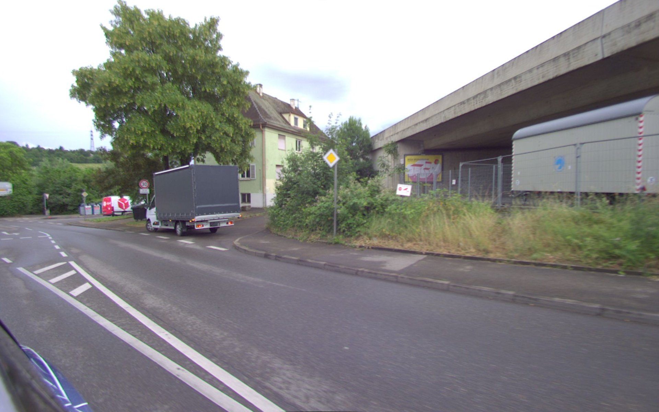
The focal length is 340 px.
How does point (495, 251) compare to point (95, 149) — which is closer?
point (495, 251)

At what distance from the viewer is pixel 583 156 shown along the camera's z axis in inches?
378

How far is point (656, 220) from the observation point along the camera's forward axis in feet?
19.4

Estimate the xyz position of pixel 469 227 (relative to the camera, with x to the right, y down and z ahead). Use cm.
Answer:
(351, 52, 829)

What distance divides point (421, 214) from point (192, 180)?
1029 centimetres

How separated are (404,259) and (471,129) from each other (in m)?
21.4

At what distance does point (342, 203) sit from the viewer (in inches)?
462

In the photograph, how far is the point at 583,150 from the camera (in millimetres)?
9532

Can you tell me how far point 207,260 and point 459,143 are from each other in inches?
1022

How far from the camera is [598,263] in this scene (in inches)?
233

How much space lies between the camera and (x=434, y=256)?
7887 mm

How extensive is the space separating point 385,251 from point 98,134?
19.1m

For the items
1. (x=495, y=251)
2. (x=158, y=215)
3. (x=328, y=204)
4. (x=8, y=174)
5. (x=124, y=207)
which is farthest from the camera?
(x=8, y=174)

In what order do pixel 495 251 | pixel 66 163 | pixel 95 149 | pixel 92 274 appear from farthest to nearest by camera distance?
pixel 66 163, pixel 95 149, pixel 92 274, pixel 495 251

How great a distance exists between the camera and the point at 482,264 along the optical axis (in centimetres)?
692

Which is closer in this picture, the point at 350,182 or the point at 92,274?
the point at 92,274

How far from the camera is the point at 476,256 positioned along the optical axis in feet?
24.2

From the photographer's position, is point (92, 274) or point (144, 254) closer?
point (92, 274)

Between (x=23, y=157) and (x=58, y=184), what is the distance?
8.77 metres

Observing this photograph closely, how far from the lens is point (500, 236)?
7879 mm

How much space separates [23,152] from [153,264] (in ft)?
190

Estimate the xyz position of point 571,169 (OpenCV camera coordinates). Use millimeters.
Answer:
(7707, -1082, 10684)

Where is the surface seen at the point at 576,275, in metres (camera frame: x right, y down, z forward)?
(4.25, 1.16, 5.78)
